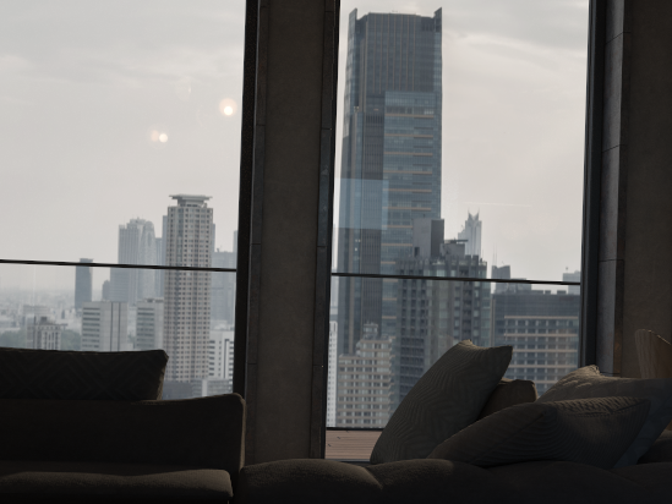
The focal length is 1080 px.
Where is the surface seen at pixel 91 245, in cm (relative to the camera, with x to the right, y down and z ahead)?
(-127, -3, 564)

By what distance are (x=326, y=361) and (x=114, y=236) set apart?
129 centimetres

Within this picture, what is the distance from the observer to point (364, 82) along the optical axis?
5.87 metres

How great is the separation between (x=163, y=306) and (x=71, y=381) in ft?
12.7

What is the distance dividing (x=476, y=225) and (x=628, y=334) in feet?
3.26

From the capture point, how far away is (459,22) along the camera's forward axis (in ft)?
19.5

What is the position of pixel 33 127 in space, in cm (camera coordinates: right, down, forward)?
(-156, -64, 564)

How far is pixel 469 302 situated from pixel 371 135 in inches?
41.3

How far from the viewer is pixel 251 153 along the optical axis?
18.8ft

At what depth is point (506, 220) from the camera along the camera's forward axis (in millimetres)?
5917

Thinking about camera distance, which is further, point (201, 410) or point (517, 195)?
point (517, 195)

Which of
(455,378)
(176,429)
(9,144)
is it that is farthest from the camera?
(9,144)

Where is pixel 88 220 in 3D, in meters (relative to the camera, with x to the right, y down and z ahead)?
(-1.29, -0.16, 5.64)

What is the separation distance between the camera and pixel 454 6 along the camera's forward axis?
5.96m

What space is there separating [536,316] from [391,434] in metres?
2.95

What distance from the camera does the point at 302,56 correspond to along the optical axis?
5562 millimetres

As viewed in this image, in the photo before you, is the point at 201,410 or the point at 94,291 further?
the point at 94,291

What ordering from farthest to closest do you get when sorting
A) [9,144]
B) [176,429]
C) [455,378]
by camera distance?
[9,144] > [455,378] > [176,429]

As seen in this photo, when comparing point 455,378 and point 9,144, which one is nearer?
point 455,378

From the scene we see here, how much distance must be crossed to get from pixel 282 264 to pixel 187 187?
686 millimetres

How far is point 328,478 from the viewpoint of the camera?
163 centimetres

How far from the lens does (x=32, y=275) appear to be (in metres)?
5.59

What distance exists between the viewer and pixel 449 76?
593cm
